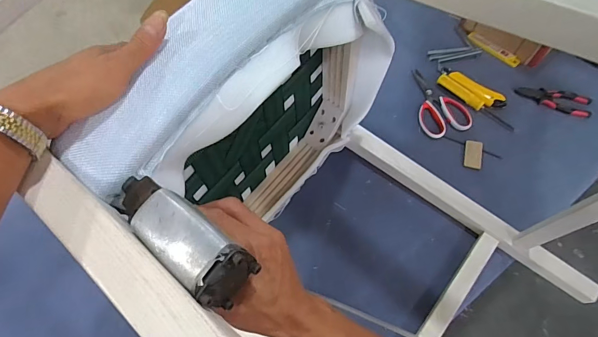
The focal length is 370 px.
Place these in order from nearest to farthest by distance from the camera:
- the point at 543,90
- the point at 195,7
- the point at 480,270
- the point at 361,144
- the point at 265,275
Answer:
the point at 265,275, the point at 195,7, the point at 480,270, the point at 361,144, the point at 543,90

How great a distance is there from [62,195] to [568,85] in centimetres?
97.1

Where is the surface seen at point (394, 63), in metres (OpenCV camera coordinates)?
(0.234, -0.256, 0.896)

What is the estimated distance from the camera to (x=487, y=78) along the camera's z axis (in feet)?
2.89

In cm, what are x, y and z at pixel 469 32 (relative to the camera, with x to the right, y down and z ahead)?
(42.7, -34.1, 92.1)

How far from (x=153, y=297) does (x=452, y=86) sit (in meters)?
0.79

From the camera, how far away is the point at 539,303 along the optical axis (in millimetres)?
1314

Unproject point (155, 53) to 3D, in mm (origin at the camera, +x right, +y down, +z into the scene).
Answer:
(-128, -103, 329)

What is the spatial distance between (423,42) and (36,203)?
0.89 meters

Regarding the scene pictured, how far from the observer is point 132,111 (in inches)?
12.22

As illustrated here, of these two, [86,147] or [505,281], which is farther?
[505,281]

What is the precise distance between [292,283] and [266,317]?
0.111 ft

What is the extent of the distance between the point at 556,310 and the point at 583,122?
0.86m

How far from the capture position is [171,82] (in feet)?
1.05

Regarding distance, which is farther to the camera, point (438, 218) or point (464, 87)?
point (464, 87)

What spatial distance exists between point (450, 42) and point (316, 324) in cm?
84.7

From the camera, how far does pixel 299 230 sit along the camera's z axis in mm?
708

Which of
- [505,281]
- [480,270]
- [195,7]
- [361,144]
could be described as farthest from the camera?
[505,281]

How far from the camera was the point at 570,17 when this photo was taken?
1.019ft

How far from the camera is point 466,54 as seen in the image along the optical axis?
903 mm

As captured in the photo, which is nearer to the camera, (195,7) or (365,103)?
(195,7)

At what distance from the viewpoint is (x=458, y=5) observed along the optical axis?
36.3 cm

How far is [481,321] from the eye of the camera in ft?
4.33
